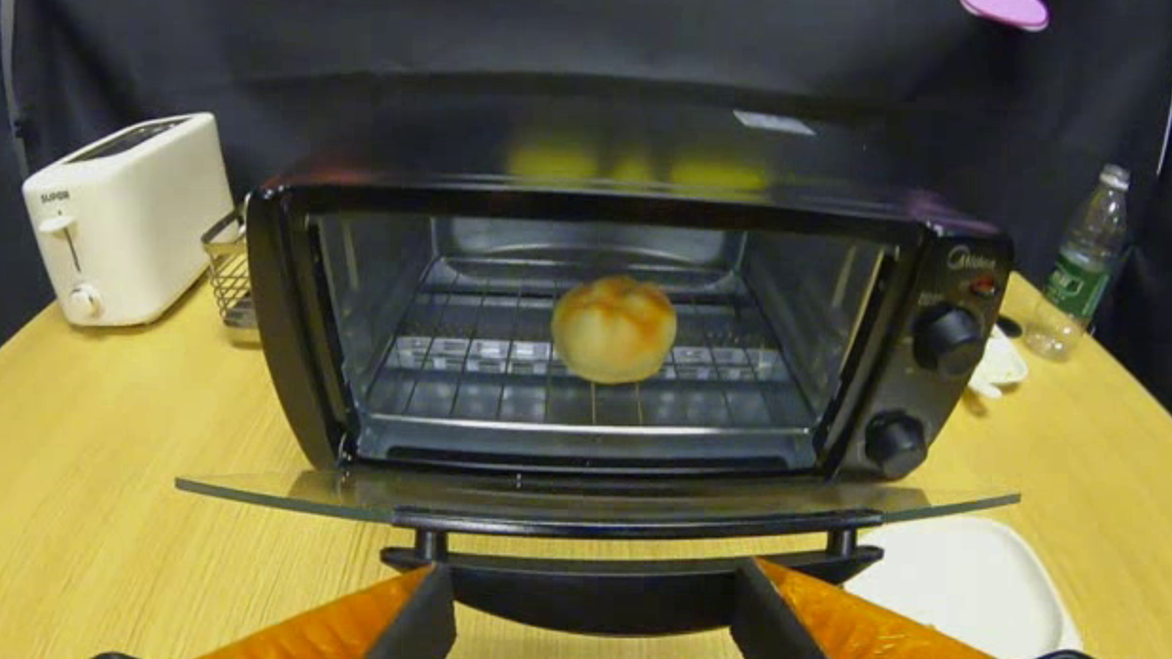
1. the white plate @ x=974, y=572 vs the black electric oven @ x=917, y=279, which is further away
the white plate
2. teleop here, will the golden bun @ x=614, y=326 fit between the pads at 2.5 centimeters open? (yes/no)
no
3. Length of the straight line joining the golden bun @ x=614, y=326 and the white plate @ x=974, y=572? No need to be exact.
~24 centimeters
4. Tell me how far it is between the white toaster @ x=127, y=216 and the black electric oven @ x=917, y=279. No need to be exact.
~52 centimeters
